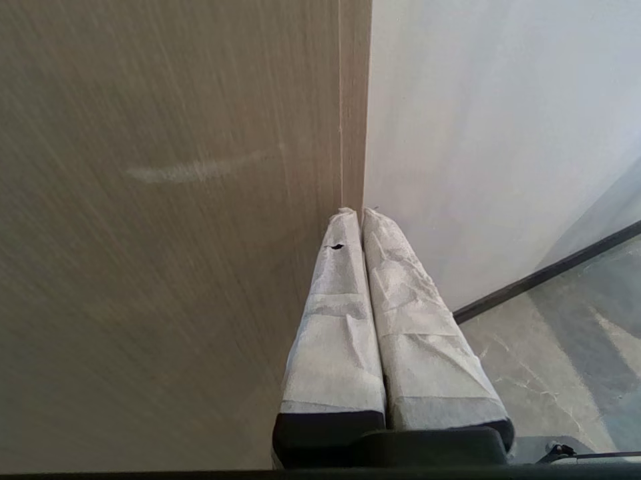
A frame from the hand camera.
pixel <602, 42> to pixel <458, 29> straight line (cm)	18.4
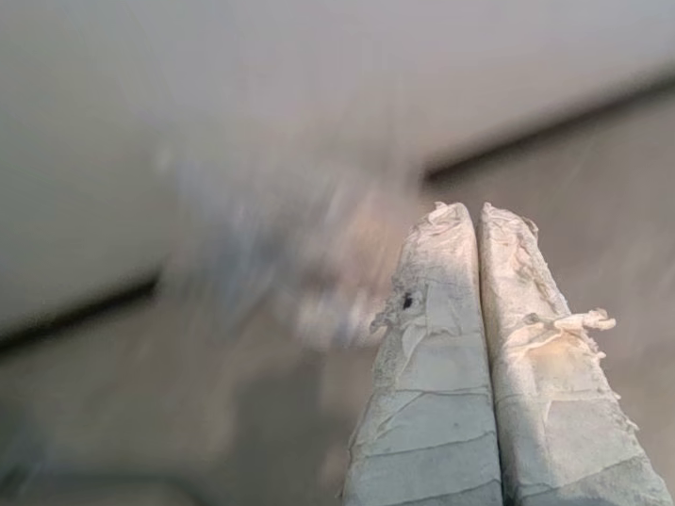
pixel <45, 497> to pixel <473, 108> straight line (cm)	72.1
